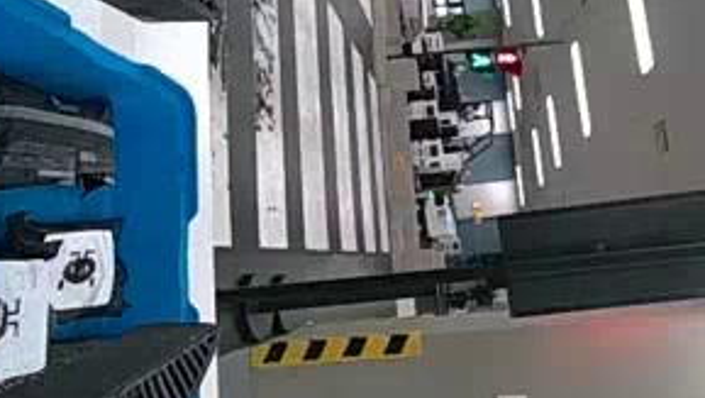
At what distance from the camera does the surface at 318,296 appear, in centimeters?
177.5 cm
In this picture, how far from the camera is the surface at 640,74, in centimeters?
435.9 cm
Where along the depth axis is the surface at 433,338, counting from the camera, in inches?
94.1 in
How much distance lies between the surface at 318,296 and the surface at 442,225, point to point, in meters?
8.053 m
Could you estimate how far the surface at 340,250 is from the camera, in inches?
172.1 in
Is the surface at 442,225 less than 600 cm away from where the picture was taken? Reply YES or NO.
NO
